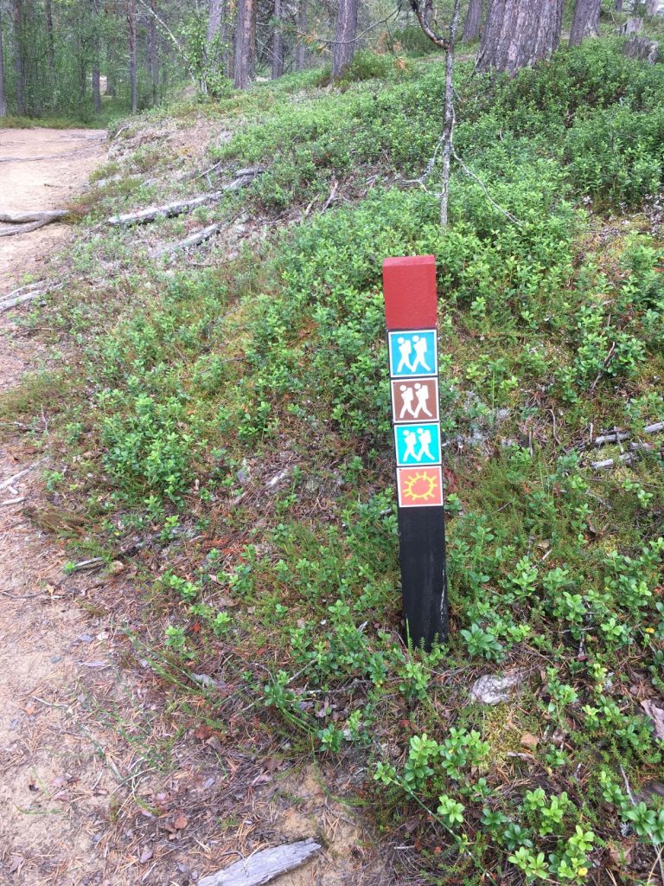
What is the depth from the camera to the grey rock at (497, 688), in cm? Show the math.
Edge pixels: (470, 690), (521, 684)
Real size parallel to the image plane ≈ 28.4 cm
Apparent size = √((521 - 470)² + (690 - 684)²) = 51 px
Focal length ≈ 560 px
Distance from the camera = focal length · real size / apparent size = 560 · 28.4 / 51 = 311.8 cm
